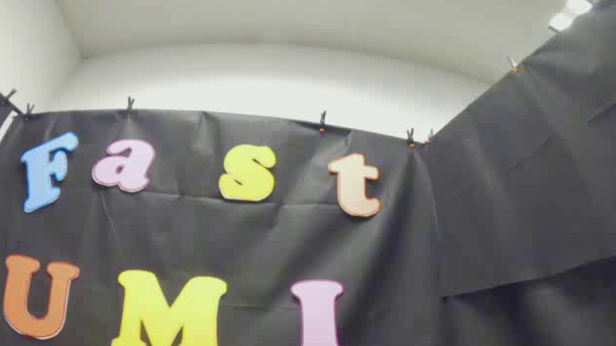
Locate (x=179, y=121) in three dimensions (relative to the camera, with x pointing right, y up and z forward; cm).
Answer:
(-51.8, 26.5, 123.0)

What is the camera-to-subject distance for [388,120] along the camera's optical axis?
1825 mm

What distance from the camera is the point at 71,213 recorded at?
88.1 cm

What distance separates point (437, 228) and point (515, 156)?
455 mm

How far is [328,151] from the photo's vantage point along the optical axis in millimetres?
1335

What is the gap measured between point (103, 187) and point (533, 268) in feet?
4.49

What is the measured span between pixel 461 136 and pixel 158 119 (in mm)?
1195

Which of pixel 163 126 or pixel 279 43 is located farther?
pixel 279 43

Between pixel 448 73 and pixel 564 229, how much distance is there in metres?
2.26

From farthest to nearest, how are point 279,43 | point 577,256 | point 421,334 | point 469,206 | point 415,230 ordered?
point 279,43
point 415,230
point 469,206
point 421,334
point 577,256

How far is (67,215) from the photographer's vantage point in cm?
87.1

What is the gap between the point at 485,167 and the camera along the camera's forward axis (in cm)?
94.3

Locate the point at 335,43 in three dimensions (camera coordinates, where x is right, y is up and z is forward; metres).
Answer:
(0.205, 1.176, 2.320)

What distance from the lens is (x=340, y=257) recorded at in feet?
3.34

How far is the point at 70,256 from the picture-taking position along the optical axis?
800 millimetres

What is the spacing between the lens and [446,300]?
3.058 feet

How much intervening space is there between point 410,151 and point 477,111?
40.8 cm

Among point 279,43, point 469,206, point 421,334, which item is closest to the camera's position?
point 421,334

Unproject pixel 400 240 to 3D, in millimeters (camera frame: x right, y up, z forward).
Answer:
(334, -265, 1089)

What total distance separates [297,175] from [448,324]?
827mm

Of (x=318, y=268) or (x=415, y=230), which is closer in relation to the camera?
(x=318, y=268)

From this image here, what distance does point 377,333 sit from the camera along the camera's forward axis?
2.839ft

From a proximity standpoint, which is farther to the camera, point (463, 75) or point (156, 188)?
point (463, 75)
